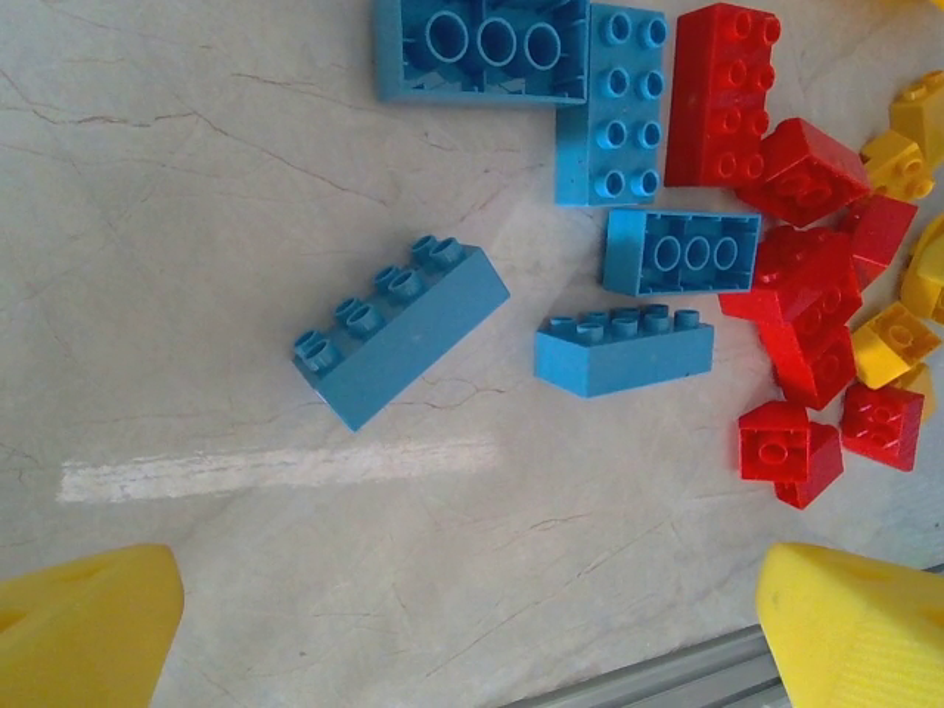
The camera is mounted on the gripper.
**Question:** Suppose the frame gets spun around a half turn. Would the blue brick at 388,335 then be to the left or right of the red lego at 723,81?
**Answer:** Right.

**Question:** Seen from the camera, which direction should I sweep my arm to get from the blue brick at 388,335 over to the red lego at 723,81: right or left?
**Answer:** Right.

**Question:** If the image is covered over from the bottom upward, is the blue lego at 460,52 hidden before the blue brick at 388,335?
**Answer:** No.

